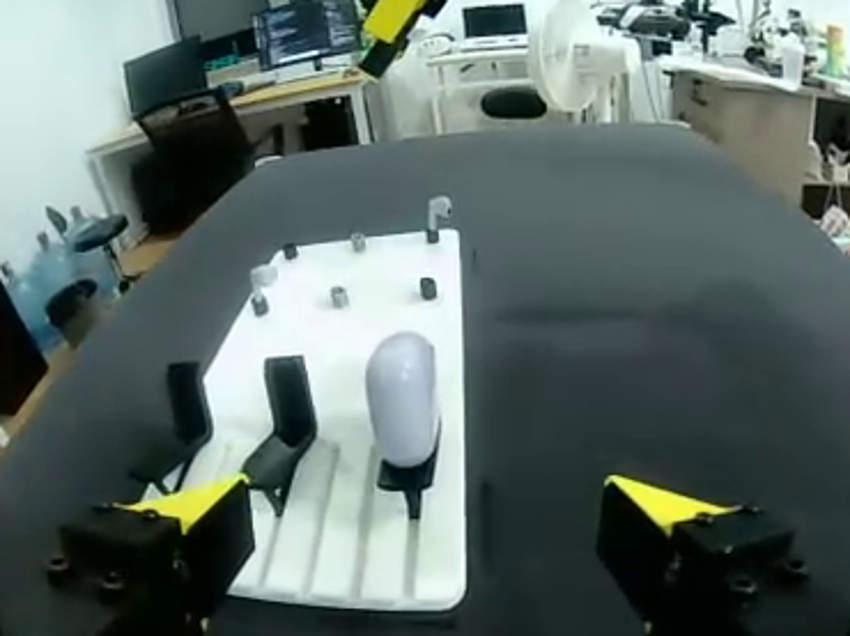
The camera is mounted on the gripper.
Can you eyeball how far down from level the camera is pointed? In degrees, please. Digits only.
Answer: 35
